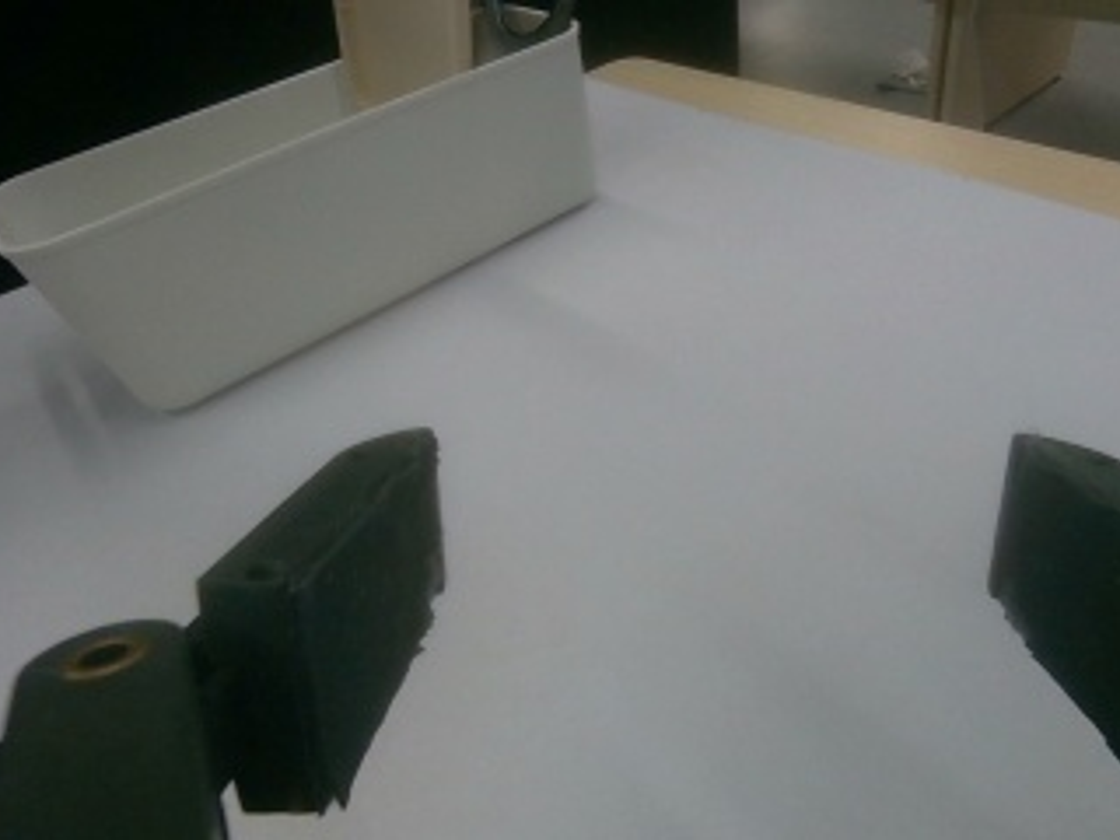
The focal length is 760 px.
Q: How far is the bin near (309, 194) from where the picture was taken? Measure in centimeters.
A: 33.8 centimeters from the camera.
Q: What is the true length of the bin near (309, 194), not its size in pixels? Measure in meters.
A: I'd say 0.259 meters.
